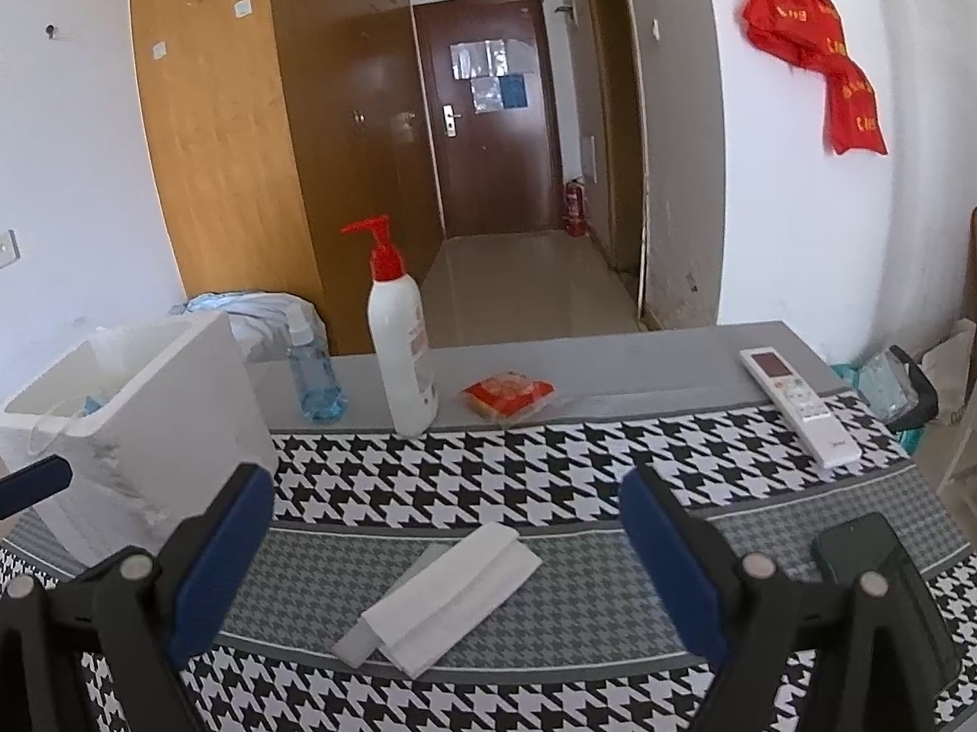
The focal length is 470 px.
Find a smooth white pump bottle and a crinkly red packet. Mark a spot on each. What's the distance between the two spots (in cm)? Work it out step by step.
Smooth white pump bottle: at (399, 348), depth ≈ 39.3 cm
Crinkly red packet: at (506, 397), depth ≈ 42.9 cm
Difference in the image plane ≈ 10.6 cm
Depth difference = 42.9 - 39.3 = 3.6 cm
Straight-line distance = sqrt(difference in the image plane^2 + depth difference^2) = sqrt(10.6^2 + 3.6^2) = 11.2 cm
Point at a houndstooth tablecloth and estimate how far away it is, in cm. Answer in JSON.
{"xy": [522, 720], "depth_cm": 18.7}
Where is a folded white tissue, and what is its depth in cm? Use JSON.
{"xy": [440, 595], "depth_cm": 25.6}
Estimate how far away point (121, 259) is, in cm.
125.6
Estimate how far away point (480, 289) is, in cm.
281.2
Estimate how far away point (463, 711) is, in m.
0.198
